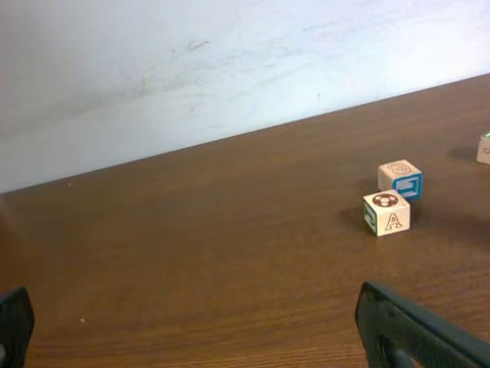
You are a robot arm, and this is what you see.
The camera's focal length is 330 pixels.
Need to know: does aligning with the plain cube @ <398, 174> require a leftward move of the jaws?
Nope
If the hand keeps moving straight where it points, how far until the fingertips are level with the yellow-faced cube @ <385, 203>? No need to be exact. Write numbers in words.
One hundred ninety-eight millimetres
What distance separates the plain cube @ <398, 174> from the camera? No need to be exact. Write numbers in words.
Three hundred thirty-nine millimetres
How far should the hand move laterally to line up with the yellow-faced cube @ <385, 203>? No need to be exact. Write numbers in words.
Right one hundred seventy-six millimetres
